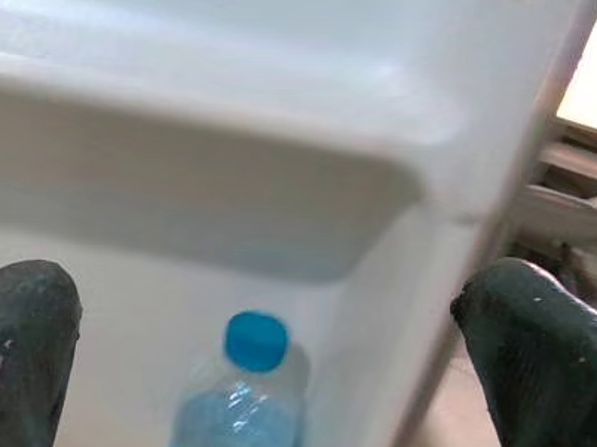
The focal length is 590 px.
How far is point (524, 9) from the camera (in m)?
0.16
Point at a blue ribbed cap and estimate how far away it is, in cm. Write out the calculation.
Position in the image: (257, 336)
Endpoints: (224, 342), (287, 342)
Apparent size = 287 - 224 = 63 px
Real size: about 2.8 cm
Depth = focal length * real size / apparent size = 590 * 2.8 / 63 = 26.2 cm
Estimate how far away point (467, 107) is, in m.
0.18
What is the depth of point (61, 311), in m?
0.09
